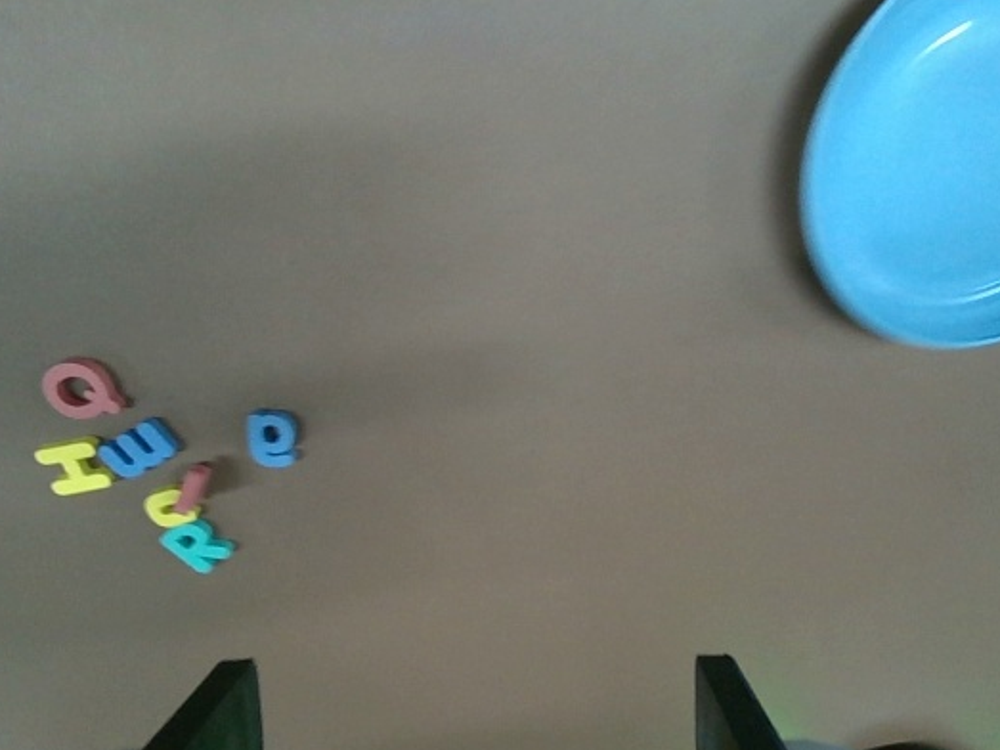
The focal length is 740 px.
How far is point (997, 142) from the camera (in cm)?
36.5
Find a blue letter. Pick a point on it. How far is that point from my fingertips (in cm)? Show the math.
Where the fingertips would meet: pixel (479, 668), depth ≈ 16.4 cm
Blue letter: pixel (148, 444), depth ≈ 39.9 cm
Forward = object depth − fingertip depth = 39.9 − 16.4 = 23.5 cm
Right of the fingertips ≈ -19.5 cm
Down from the fingertips ≈ -3.5 cm
Distance = √(forward² + right² + down²) = √(23.5² + (-19.5)² + (-3.5)²) = 30.7 cm
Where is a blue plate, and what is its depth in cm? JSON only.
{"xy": [968, 184], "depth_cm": 37.3}
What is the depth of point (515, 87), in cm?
34.0
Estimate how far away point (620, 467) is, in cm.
43.7
